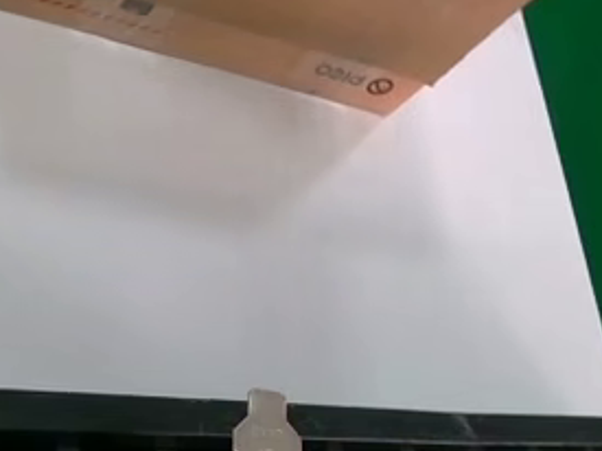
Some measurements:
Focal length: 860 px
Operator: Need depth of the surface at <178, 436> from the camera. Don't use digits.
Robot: thirty-one centimetres
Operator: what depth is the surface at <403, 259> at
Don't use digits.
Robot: sixty-one centimetres
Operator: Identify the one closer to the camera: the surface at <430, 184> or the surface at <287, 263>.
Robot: the surface at <287, 263>
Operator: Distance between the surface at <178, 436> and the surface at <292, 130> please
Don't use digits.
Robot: thirty-four centimetres
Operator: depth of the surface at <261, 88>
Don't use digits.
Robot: sixty-one centimetres
